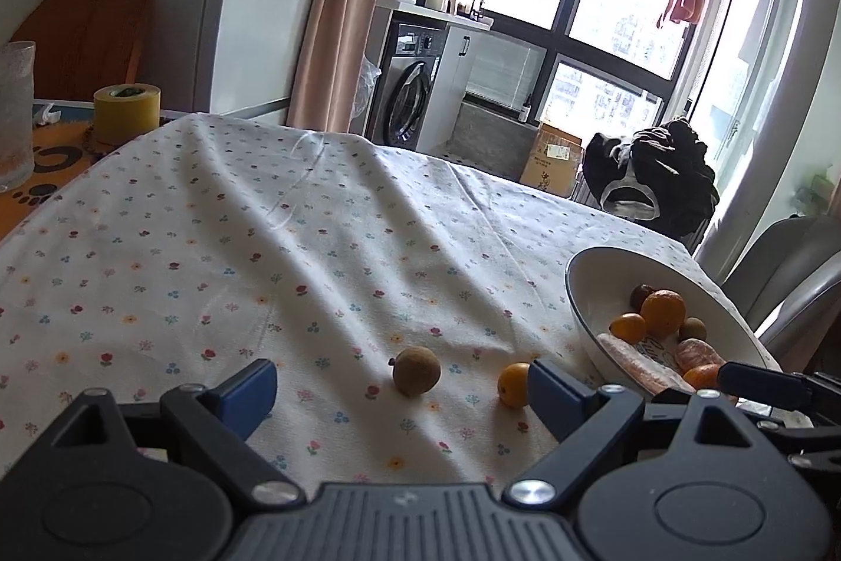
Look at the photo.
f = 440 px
1. Quick one: the small orange kumquat or the yellow tape roll, which is farther out from the camera?
The yellow tape roll.
2. What's the brown round fruit's width? (Unit: inches)
1.0 inches.
3. Give me the depth of the white bowl. (Unit: inches)
12.9 inches.
